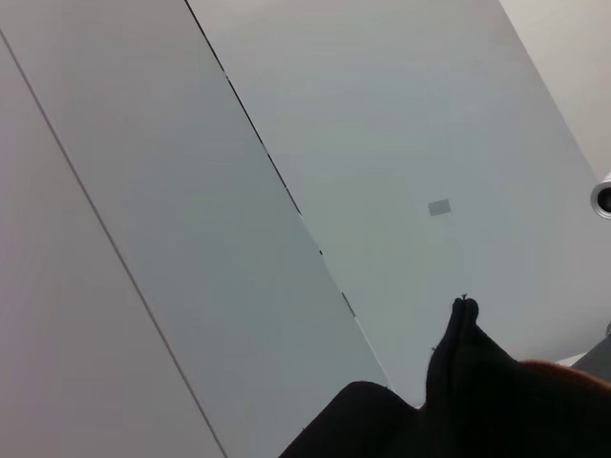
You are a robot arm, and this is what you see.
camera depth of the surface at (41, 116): 59.6 cm
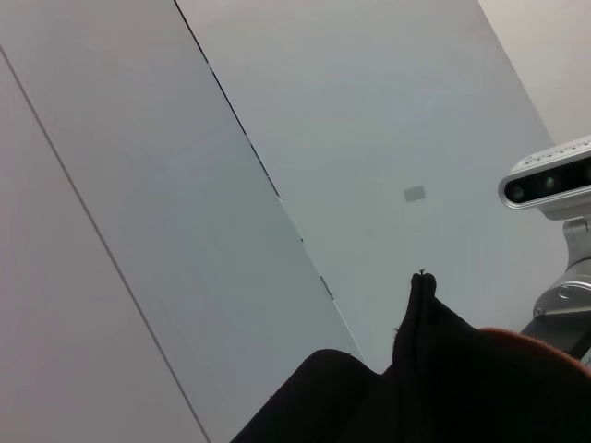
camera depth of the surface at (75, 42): 70.0 cm
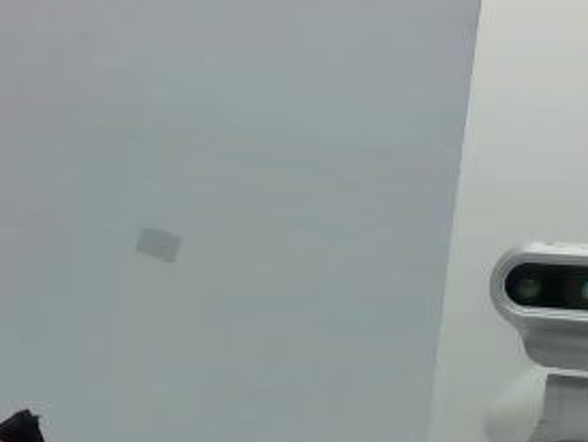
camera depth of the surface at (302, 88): 94.4 cm
